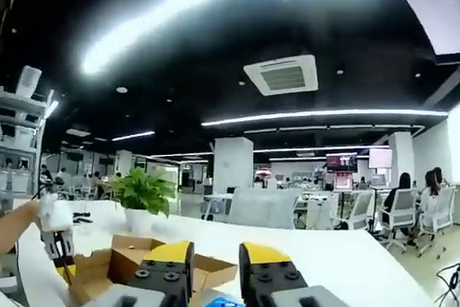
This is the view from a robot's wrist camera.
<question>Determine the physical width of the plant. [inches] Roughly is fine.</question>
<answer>Approx. 7 in</answer>
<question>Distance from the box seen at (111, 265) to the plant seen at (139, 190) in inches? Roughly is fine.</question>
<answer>Approx. 19 in</answer>
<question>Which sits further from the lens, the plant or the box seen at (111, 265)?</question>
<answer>The plant</answer>
